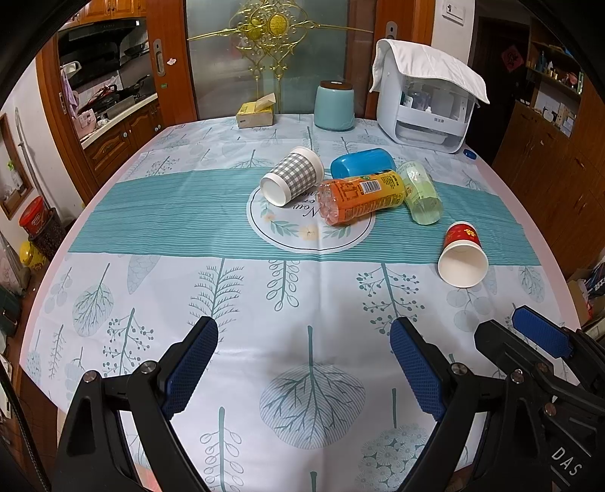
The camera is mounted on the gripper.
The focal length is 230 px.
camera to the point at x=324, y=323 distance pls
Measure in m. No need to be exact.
0.24 m
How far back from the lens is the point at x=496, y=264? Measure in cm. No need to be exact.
30 cm
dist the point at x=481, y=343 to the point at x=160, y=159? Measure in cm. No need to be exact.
68 cm
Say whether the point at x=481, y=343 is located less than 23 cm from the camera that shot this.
yes
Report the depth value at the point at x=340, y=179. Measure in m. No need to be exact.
0.30 m
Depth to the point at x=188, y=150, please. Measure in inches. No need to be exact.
20 in
